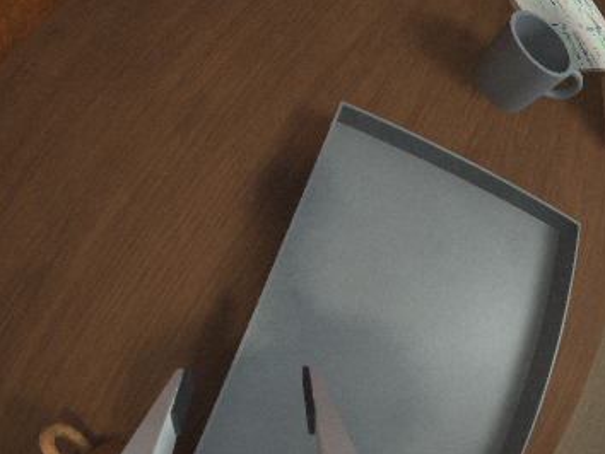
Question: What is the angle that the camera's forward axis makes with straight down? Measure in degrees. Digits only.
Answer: 14

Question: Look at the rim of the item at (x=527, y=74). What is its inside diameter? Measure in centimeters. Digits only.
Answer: 6.3

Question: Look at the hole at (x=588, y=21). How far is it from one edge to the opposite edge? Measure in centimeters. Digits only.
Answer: 4.8

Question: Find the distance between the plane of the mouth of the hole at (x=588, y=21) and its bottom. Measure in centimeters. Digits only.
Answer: 0.4

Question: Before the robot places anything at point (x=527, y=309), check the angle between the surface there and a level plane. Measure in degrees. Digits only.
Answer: 0

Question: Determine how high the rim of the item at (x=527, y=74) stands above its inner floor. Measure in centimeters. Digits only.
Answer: 6.9

